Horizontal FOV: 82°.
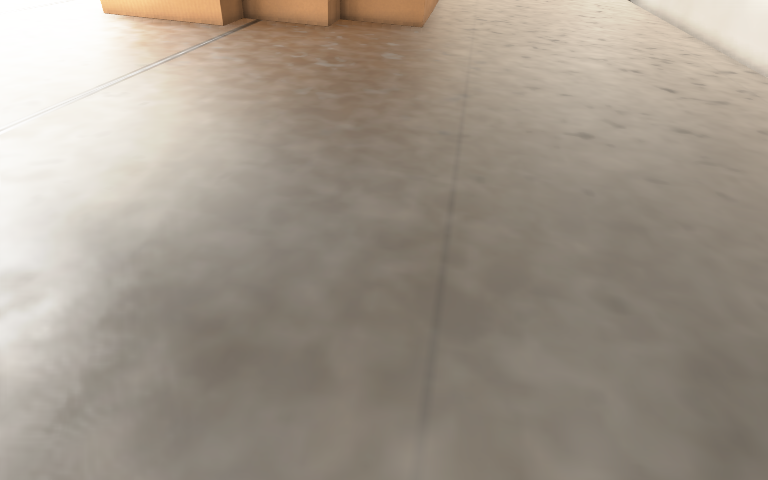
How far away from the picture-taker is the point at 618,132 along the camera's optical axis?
70.8cm

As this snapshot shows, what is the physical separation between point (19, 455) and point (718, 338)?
49.1cm

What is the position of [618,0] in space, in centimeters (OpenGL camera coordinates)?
(110.0, 112.3, -206.4)

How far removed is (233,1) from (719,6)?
1.402 metres

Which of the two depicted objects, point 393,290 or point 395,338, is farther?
point 393,290

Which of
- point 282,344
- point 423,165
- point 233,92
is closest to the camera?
point 282,344

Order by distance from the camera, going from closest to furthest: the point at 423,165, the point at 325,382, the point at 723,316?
the point at 325,382 < the point at 723,316 < the point at 423,165

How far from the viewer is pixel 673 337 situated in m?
0.354

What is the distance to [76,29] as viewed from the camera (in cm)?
104.4

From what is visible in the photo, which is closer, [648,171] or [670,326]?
[670,326]

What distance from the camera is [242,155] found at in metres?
0.568

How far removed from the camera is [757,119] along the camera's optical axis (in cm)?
79.8

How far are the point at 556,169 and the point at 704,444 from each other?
0.381 metres

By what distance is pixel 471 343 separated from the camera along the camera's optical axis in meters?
0.337

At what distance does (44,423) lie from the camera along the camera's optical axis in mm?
267

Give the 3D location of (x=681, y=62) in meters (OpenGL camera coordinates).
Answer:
(0.760, 0.454, -1.124)

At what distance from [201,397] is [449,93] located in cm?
69.3

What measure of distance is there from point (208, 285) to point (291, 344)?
0.326 ft

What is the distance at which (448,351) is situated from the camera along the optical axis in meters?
0.329

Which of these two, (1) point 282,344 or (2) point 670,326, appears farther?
(2) point 670,326

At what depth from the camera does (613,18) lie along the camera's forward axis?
1.630 meters

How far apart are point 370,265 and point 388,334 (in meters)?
0.083

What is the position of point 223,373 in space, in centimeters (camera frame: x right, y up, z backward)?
(-11.0, -9.2, -30.3)
